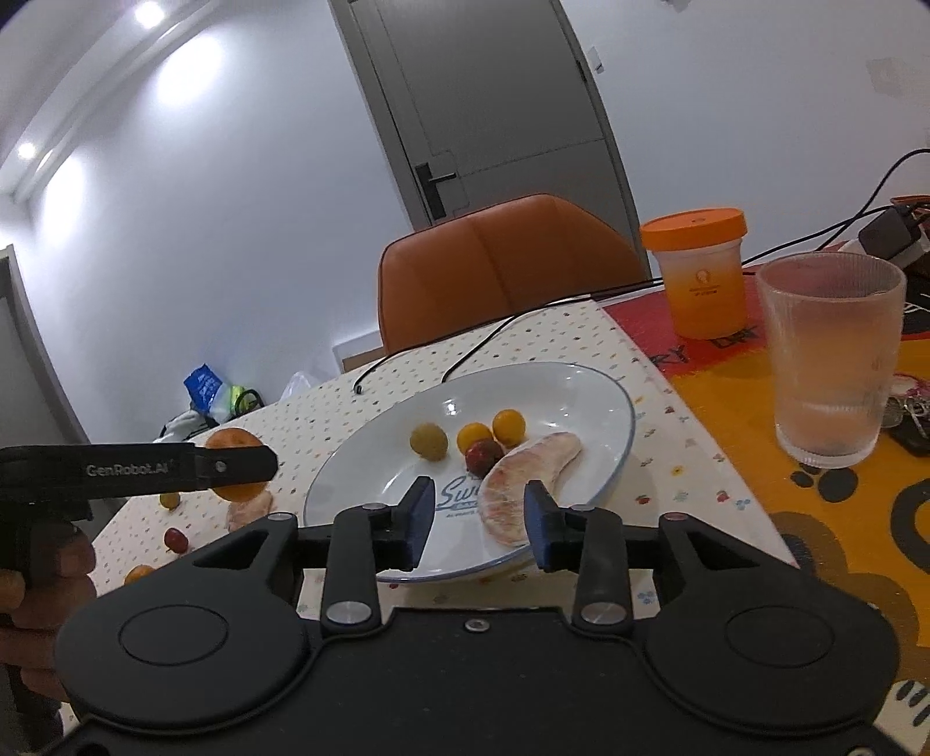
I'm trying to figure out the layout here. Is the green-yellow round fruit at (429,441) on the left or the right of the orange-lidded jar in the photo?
left
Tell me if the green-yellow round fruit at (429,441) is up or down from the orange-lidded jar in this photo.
down
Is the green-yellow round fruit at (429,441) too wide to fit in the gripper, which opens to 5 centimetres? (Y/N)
N
